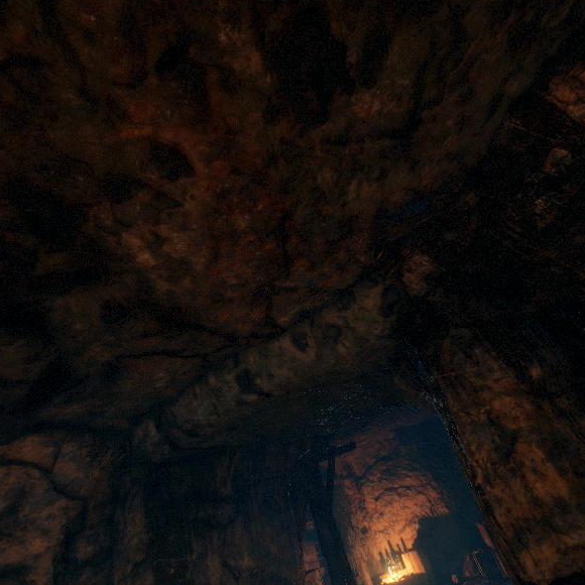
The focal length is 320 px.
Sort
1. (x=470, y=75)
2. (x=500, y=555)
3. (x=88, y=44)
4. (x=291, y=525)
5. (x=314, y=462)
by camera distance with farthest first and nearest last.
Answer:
(x=314, y=462), (x=291, y=525), (x=500, y=555), (x=470, y=75), (x=88, y=44)

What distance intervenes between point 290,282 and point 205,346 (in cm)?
178

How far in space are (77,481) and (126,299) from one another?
12.8 ft

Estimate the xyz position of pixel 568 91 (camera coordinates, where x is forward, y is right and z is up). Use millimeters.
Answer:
(2657, 2290, 1669)

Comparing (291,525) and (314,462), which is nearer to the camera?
(291,525)

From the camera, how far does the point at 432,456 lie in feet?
38.6

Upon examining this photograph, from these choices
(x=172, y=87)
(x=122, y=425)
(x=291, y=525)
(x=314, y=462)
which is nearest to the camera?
(x=172, y=87)

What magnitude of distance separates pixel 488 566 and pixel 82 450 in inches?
434

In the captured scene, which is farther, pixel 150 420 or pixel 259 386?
pixel 150 420

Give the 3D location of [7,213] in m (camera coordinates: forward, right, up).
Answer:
(2.47, -2.14, 0.59)

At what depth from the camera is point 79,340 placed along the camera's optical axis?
12.7 ft

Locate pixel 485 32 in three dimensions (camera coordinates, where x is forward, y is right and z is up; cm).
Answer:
(238, 143, 192)

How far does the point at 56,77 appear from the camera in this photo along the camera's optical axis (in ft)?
6.29

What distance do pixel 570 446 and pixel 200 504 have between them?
6168 mm

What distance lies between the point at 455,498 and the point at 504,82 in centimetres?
1257

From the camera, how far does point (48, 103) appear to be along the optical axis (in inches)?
78.7

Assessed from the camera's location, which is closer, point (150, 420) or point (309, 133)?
point (309, 133)

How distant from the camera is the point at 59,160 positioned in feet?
7.52

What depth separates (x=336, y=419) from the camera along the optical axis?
7.62 meters

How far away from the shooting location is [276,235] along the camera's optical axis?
3.48 m

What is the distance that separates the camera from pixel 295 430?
7364mm

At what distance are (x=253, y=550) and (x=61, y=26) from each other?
8.44 metres

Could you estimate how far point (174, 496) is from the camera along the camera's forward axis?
614 cm
